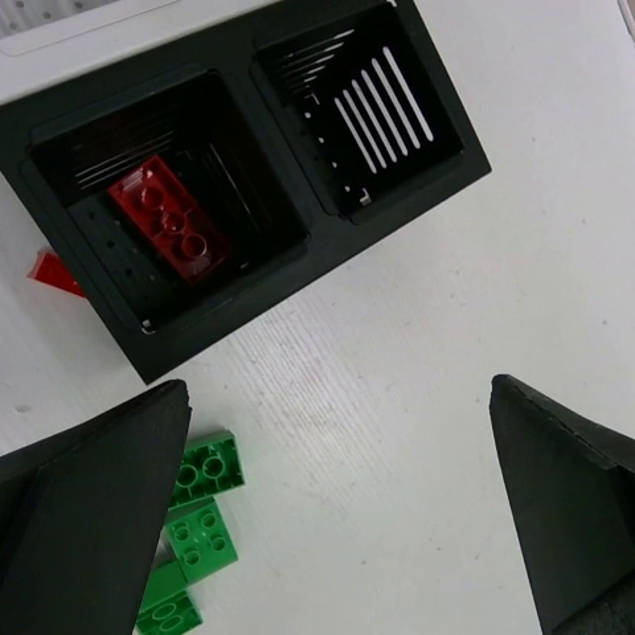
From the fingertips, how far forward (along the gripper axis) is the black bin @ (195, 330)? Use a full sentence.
The axial distance from the jaws to the black bin is 4.5 cm.
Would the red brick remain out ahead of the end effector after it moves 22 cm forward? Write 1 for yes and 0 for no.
0
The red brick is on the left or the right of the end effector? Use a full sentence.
Measured against the claw, the red brick lies left.
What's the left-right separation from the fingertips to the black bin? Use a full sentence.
The off-center distance of the black bin from the gripper centerline is 5.6 cm to the left.
